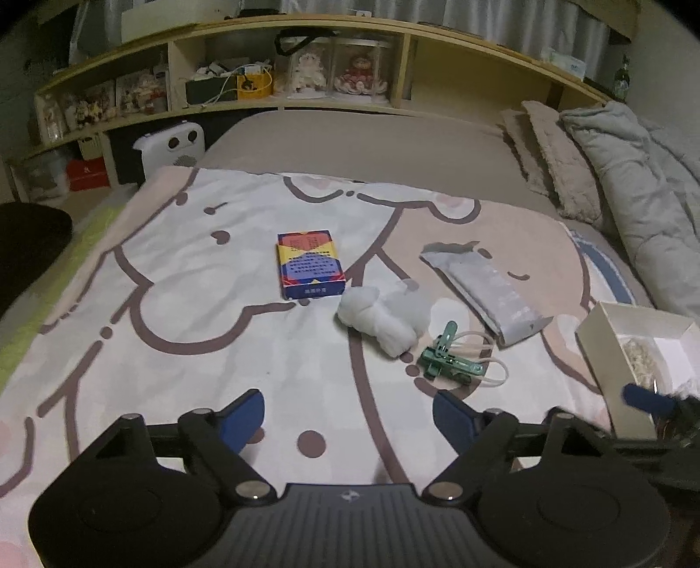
Input: Is the white cotton wad located at [378, 317] nearer the camera than the grey foil pouch located at [485, 289], or is it the reverse?
Output: The white cotton wad.
Input: Is the cartoon-print blanket located at [183, 280] nearer the camera than the spot at [258, 102], or is it the reverse?
Output: The cartoon-print blanket located at [183, 280].
Input: Is the green clip located at [442, 354] nearer the camera than the blue-and-yellow card pack located at [308, 264], or is it the reverse?
Output: The green clip.
Input: Is the spot at [589, 323] nearer the camera than the spot at [209, 105], or is it the reverse?
Output: The spot at [589, 323].
Input: Is the spot at [397, 211] nearer the camera than the spot at [485, 271], or is it the reverse?
Output: The spot at [485, 271].
Input: Is the spot at [219, 203] nearer the camera than the spot at [593, 169], or is it the reverse?
Output: The spot at [219, 203].
